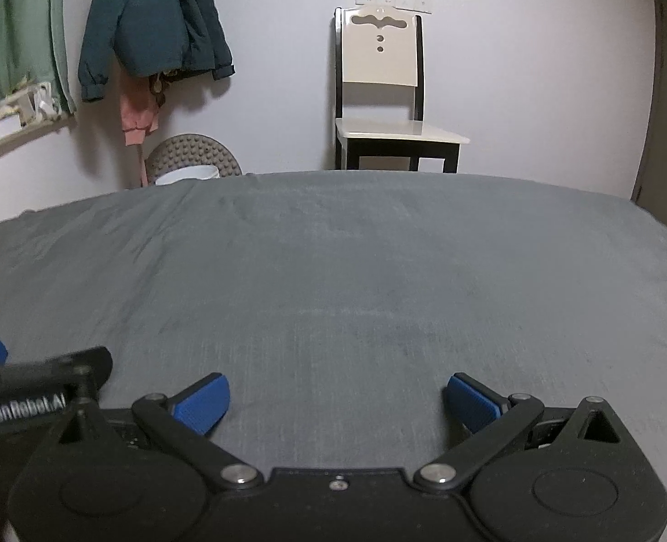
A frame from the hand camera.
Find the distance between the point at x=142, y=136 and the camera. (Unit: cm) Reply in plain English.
Looks like 103.2cm.

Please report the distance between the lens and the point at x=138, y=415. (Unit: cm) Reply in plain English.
I'd say 7.4cm.

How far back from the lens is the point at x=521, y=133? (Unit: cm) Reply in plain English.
141.6cm from the camera.

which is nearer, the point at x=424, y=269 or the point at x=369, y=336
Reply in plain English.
Pretty sure it's the point at x=369, y=336.

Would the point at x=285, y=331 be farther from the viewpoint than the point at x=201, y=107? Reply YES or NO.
NO

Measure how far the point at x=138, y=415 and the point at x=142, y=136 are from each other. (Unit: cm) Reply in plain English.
approx 127.0cm

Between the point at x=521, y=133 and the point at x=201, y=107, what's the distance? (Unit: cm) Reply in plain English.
That's roughly 150.3cm.

